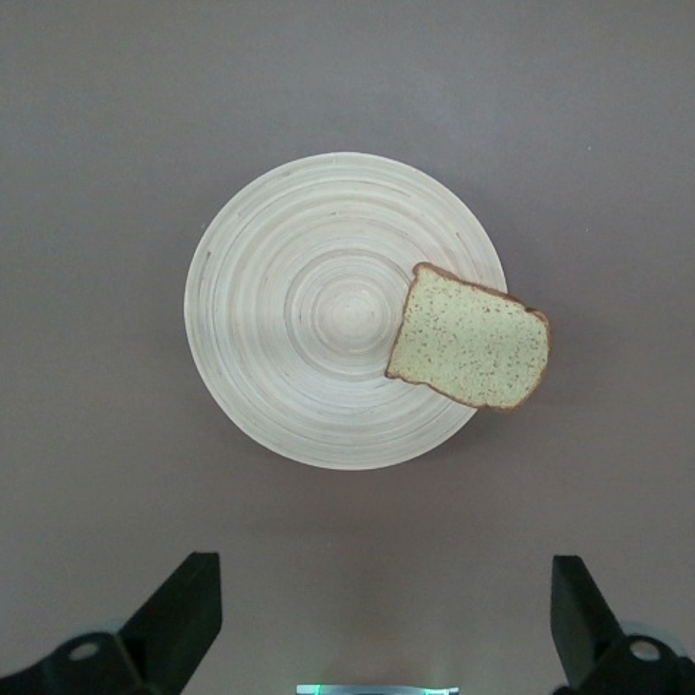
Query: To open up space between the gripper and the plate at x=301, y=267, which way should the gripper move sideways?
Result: right
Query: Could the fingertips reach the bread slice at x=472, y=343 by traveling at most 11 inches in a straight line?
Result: nope
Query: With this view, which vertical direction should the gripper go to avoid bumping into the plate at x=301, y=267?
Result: down
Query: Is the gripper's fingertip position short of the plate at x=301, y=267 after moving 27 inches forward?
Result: nope
